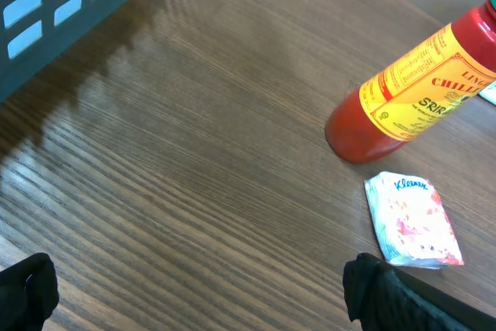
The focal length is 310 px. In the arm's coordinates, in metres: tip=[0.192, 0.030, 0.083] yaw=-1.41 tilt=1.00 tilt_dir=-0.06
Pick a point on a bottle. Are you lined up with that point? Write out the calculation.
Bottle: at (445, 71)
Where the gripper would land if lowered straight down: (147, 297)
Error right in the image ≈ 0.160 m
Error up in the image ≈ 0.130 m
Image right, in the arm's axes = (cos(yaw), sin(yaw)) = (cos(-1.41), sin(-1.41)) = (0.160, -0.987)
Image up, in the arm's axes = (-sin(yaw), cos(yaw)) = (0.987, 0.160)
Move = error right × image right + error up × image up = 0.160 × (0.160, -0.987) + 0.130 × (0.987, 0.160) = (0.154, -0.137) m
Target = tip + move = (0.192, 0.030) + (0.154, -0.137) = (0.346, -0.107) m
Length of the move = √(0.154² + (-0.137)²) = 0.206 m
Lined up (within 0.02 m)? 0.206 ≥ 0.02, so no
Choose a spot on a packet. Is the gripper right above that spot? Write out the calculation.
Packet: at (416, 235)
Where the gripper would land if lowered straight down: (147, 297)
Error right in the image ≈ 0.195 m
Error up in the image ≈ 0.047 m
Image right, in the arm's axes = (cos(yaw), sin(yaw)) = (cos(-1.41), sin(-1.41)) = (0.160, -0.987)
Image up, in the arm's axes = (-sin(yaw), cos(yaw)) = (0.987, 0.160)
Move = error right × image right + error up × image up = 0.195 × (0.160, -0.987) + 0.047 × (0.987, 0.160) = (0.078, -0.185) m
Target = tip + move = (0.192, 0.030) + (0.078, -0.185) = (0.270, -0.155) m
Length of the move = √(0.078² + (-0.185)²) = 0.201 m
Lined up (within 0.02 m)? 0.201 ≥ 0.02, so no
